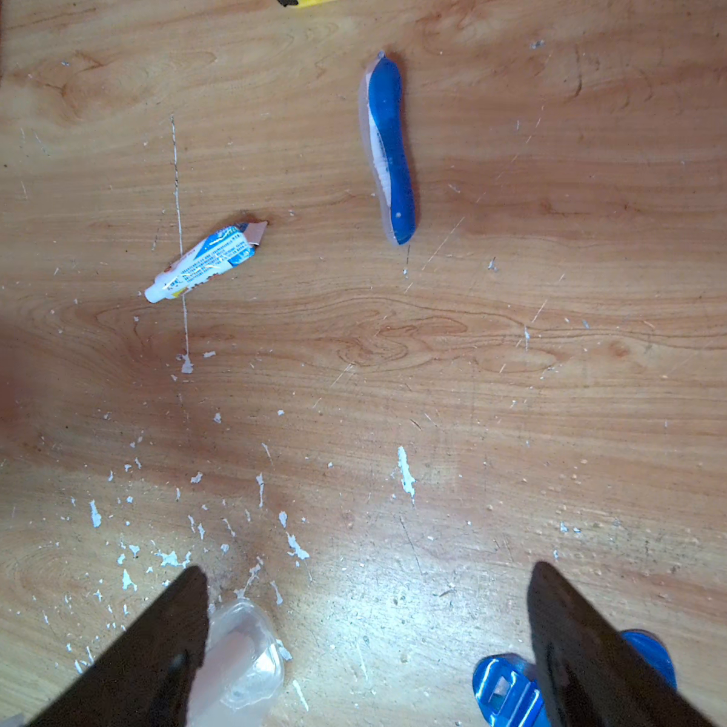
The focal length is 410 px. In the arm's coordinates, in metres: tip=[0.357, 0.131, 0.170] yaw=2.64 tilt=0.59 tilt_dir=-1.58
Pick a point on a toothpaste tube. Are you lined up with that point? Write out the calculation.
Toothpaste tube: at (226, 248)
Spot straight below the gripper: (450, 458)
Error right in the image ≈ -0.144 m
Error up in the image ≈ 0.123 m
Image right, in the arm's axes = (cos(yaw), sin(yaw)) = (cos(2.64), sin(2.64)) = (-0.877, 0.481)
Image up, in the arm's axes = (-sin(yaw), cos(yaw)) = (-0.481, -0.877)
Move = error right * image right + error up * image up = -0.144 * (-0.877, 0.481) + 0.123 * (-0.481, -0.877) = (0.067, -0.177) m
Goal = tip + move = (0.357, 0.131) + (0.067, -0.177) = (0.424, -0.046) m
Length of the move = sqrt(0.067^2 + (-0.177)^2) = 0.189 m
Lined up (within 0.02 m)? 0.189 >= 0.02, so no
